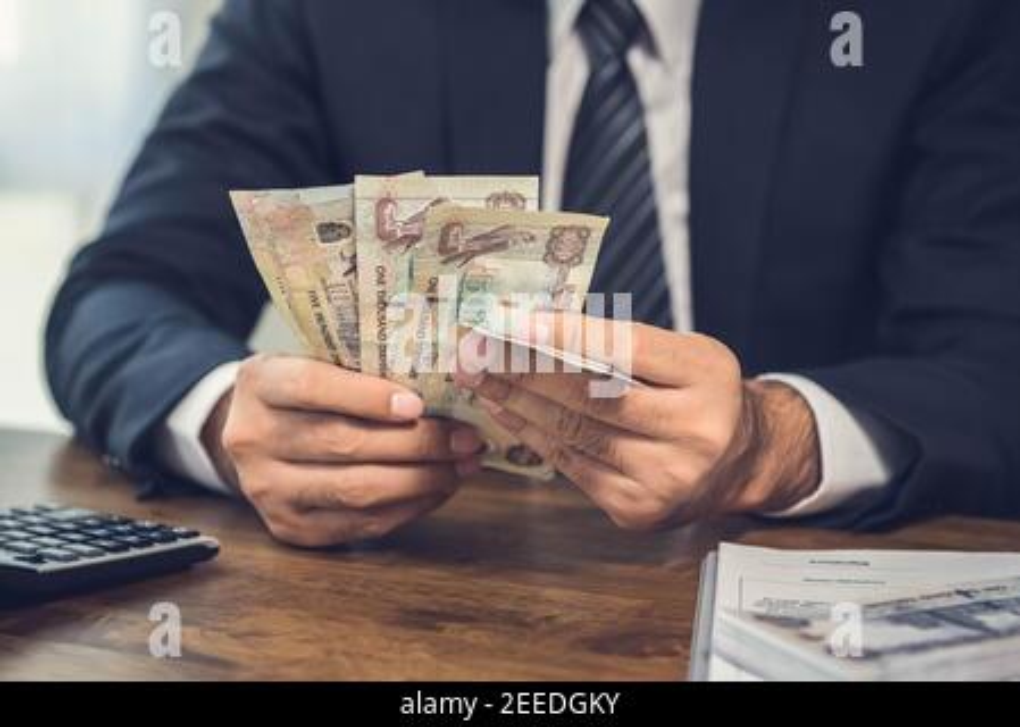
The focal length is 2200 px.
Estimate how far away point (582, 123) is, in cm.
144.7
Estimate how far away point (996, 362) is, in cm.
129.2
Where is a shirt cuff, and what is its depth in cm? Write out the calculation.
Location: (846, 450)
Opposite edges: (805, 378), (864, 494)
Span in the image = sqrt((864 - 805)**2 + (494 - 378)**2) = 130 px
Actual span ~ 7.0 cm
Depth = focal length * actual span / span in the image = 2200 * 7.0 / 130 = 118.5 cm
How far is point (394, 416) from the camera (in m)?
1.056
